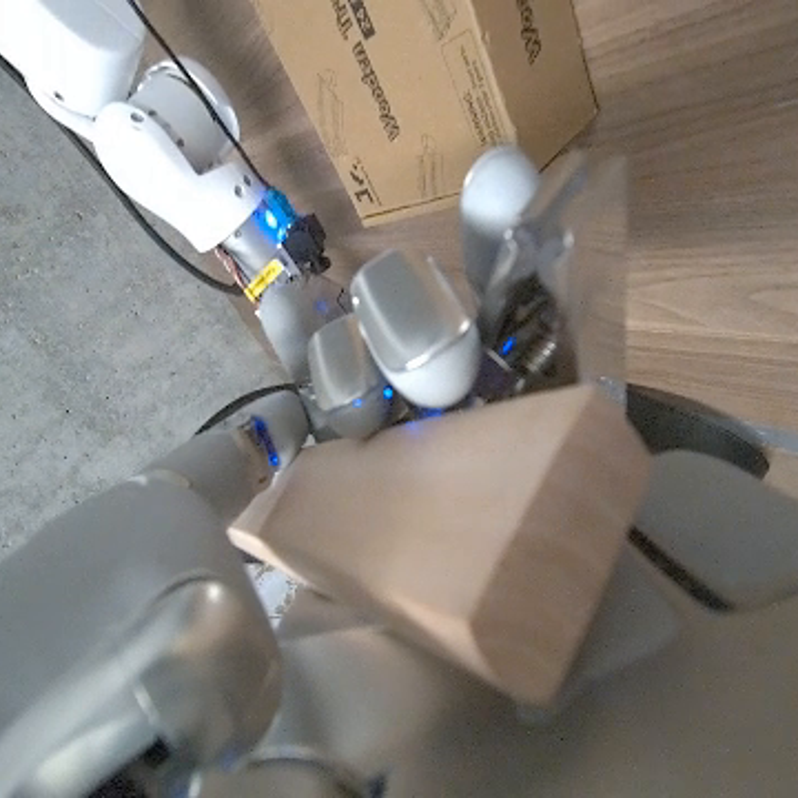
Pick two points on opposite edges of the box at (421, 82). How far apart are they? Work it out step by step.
Actual size ≈ 15.9 cm
Endpoints: (306, 114), (580, 40)
Size in pixels = √((580 - 306)² + (114 - 40)²) = 284 px
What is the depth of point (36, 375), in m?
0.733
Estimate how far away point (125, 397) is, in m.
0.818
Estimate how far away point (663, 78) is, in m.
0.234
